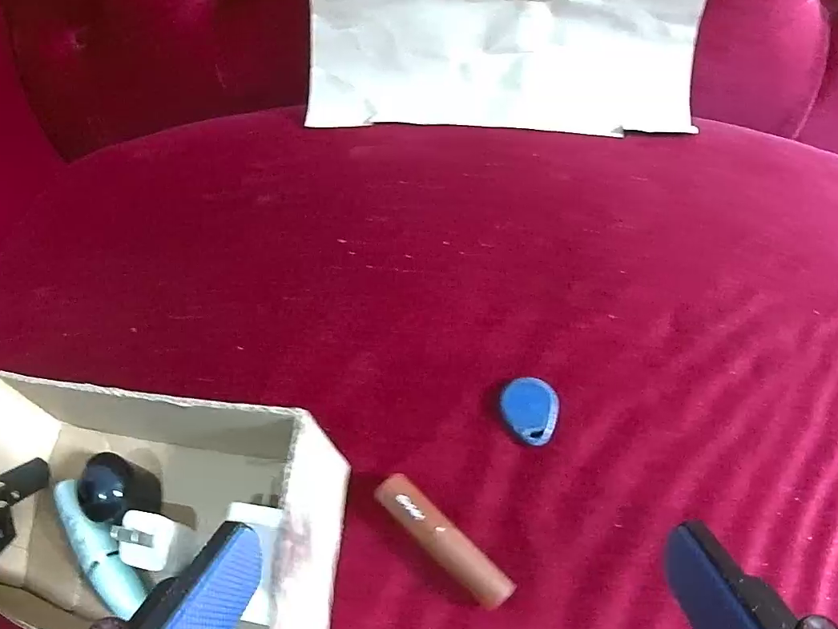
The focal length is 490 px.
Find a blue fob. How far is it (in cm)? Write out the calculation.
Pixel: (528, 411)
Edge pixels: (521, 442), (534, 377)
Span in pixels = sqrt((534 - 521)^2 + (442 - 377)^2) = 66 px
Real span ≈ 3.2 cm
Depth = focal length * real span / span in pixels = 490 * 3.2 / 66 = 23.8 cm
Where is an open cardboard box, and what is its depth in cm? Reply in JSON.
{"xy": [306, 549], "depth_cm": 17.5}
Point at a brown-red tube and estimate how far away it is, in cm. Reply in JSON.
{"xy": [444, 539], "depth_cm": 20.5}
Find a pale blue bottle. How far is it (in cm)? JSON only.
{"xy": [98, 556], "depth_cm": 18.4}
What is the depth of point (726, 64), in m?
0.272
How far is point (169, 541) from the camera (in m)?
0.190
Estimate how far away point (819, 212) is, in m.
0.281
